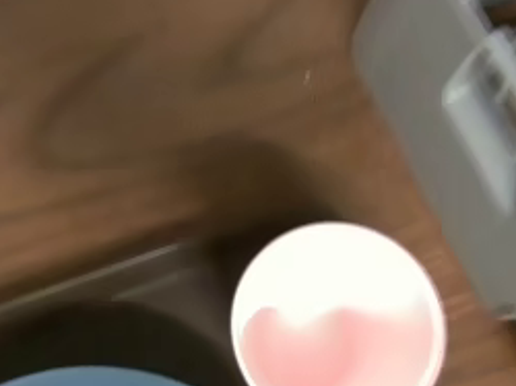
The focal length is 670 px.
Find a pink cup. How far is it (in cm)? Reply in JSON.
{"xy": [339, 331], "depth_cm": 28.3}
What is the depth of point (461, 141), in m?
0.291
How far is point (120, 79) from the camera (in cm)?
36.0
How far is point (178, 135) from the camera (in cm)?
35.3
